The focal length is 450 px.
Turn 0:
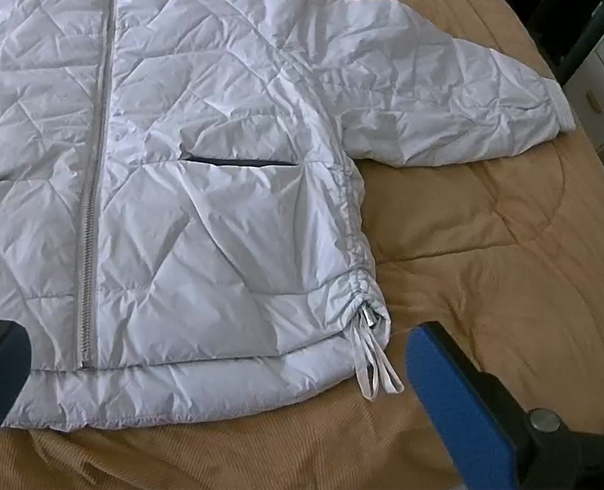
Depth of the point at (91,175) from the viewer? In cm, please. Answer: 51.9
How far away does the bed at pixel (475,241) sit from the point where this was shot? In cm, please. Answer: 62.9
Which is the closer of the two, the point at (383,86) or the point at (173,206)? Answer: point at (173,206)
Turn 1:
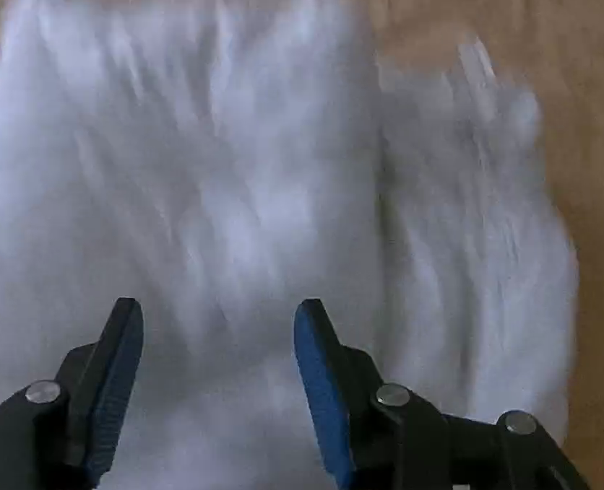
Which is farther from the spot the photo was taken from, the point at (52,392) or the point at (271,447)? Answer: point at (271,447)
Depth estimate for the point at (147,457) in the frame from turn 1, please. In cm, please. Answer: 15.9
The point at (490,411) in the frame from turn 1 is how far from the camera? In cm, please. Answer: 18.1
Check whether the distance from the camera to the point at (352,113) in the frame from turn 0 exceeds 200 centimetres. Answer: Nope.
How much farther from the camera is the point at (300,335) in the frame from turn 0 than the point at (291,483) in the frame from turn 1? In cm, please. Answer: 32.9
